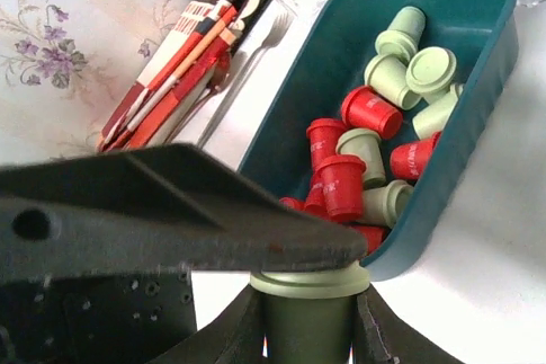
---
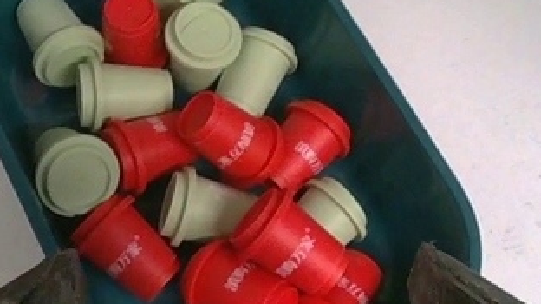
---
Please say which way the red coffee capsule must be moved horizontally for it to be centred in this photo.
right

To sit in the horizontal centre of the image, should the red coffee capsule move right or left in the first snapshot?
left

